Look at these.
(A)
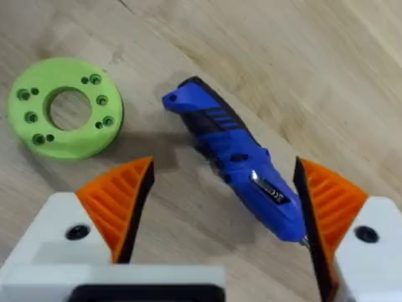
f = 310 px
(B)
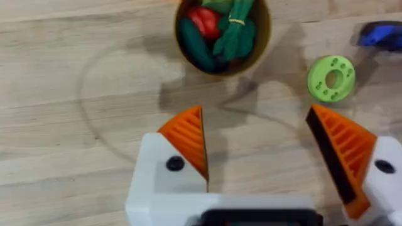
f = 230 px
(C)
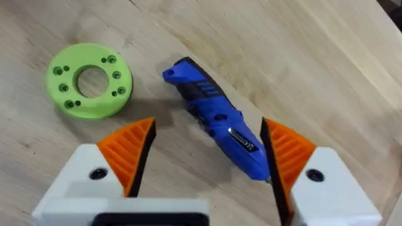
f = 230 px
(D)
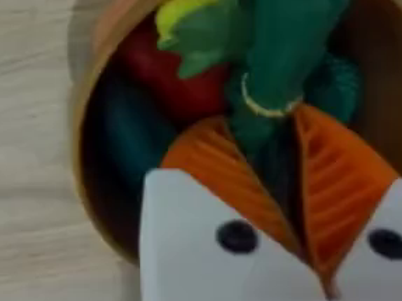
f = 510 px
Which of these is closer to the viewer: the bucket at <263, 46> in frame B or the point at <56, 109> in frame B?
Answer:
bucket at <263, 46> in frame B
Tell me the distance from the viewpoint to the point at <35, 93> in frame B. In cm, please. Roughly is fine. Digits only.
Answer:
39
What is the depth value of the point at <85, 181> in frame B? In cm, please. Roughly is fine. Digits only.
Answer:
42
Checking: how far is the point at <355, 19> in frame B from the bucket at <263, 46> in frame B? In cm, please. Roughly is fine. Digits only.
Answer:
23
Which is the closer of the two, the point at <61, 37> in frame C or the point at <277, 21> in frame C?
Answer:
point at <61, 37> in frame C
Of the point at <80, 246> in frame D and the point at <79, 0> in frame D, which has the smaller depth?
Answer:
point at <79, 0> in frame D
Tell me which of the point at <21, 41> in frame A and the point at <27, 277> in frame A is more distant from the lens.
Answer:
point at <21, 41> in frame A
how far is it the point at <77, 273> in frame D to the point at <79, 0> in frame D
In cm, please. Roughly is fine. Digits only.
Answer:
16
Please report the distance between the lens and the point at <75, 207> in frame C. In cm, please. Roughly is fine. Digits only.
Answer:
9
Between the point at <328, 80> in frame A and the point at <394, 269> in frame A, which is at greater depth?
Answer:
point at <328, 80> in frame A
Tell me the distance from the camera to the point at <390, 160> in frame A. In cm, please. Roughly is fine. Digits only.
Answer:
33
